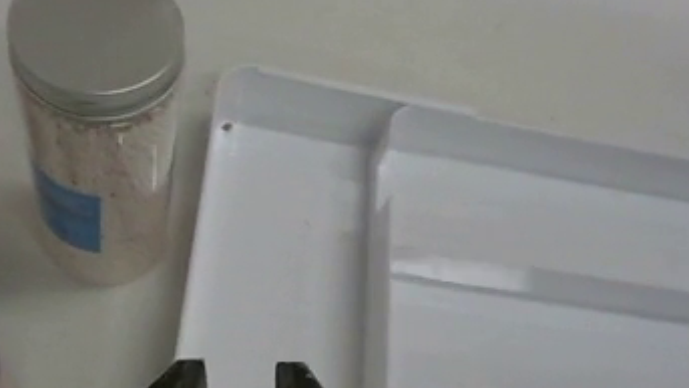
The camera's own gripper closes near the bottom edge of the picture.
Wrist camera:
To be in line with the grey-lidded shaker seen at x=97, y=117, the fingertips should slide 4.9 centimetres left.
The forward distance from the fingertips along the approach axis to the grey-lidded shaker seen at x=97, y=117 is 12.6 centimetres.
